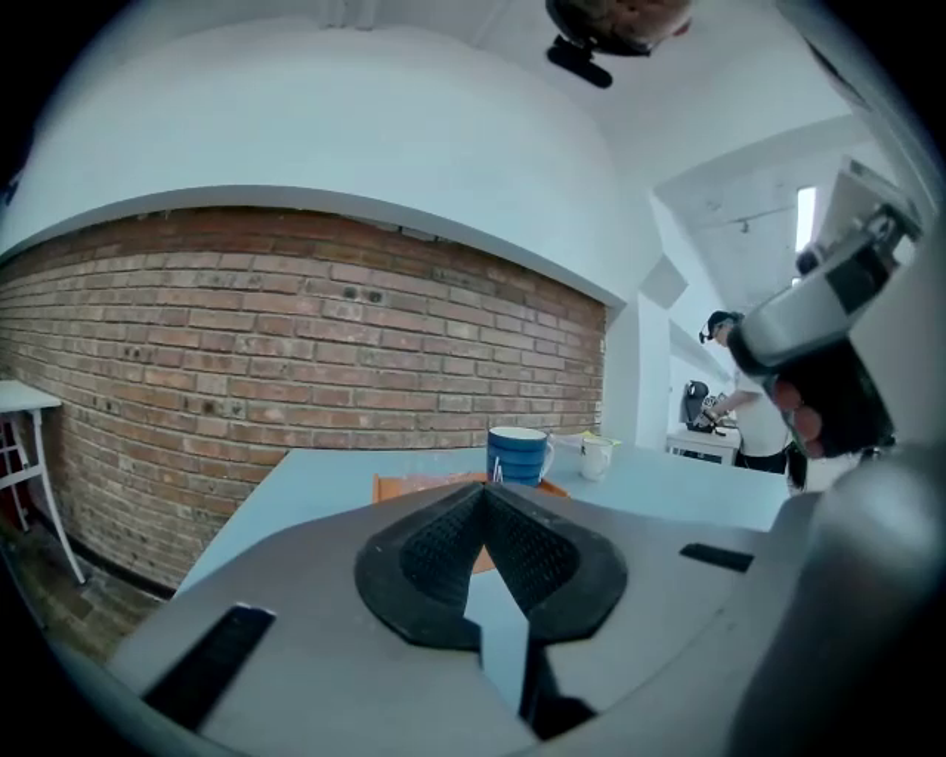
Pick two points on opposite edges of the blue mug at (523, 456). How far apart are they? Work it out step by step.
Physical size ~ 7.0 cm
Edges: (487, 456), (546, 456)
Size in the image = 546 - 487 = 59 px
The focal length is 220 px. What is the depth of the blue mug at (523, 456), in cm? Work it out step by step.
Depth = focal length * physical size / size in the image = 220 * 7.0 / 59 = 26.1 cm
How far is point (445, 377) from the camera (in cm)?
67.7
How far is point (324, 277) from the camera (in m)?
0.52
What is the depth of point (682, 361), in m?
1.67
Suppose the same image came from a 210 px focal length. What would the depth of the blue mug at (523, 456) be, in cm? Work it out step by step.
Depth = focal length * physical size / size in the image = 210 * 7.0 / 59 = 24.9 cm
